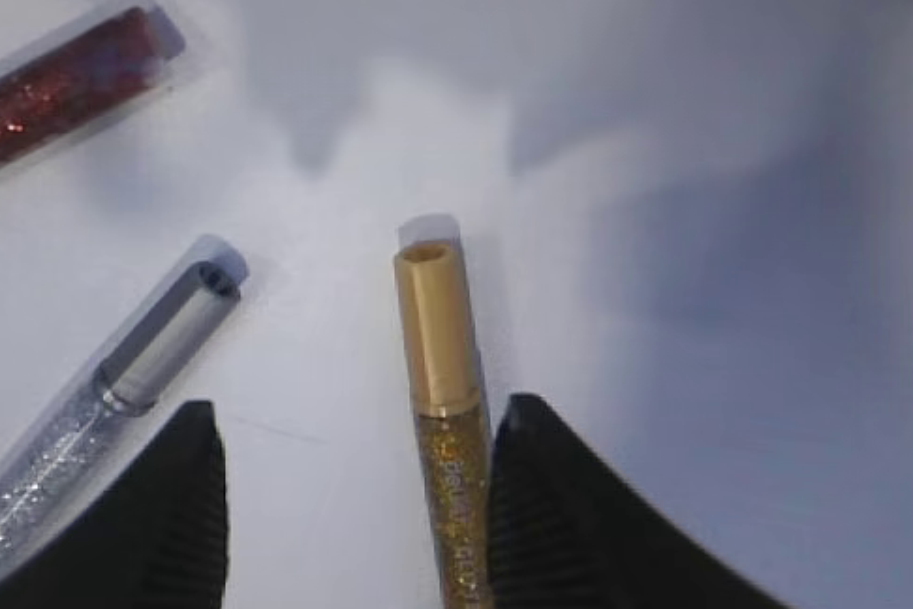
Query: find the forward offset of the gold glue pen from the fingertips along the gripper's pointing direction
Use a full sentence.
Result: In the gripper's forward direction, the gap from the tips to the gold glue pen measures 5.3 cm.
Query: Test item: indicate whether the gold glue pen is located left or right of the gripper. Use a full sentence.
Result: In the photo, the gold glue pen is found to the right of the gripper.
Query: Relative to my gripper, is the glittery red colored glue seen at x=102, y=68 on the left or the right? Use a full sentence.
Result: Compared with the jaws, the glittery red colored glue is off to the left.
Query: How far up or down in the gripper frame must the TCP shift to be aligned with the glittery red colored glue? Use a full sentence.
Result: The tool-frame vertical offset from the gripper line to the glittery red colored glue comes out to 3.2 cm up.
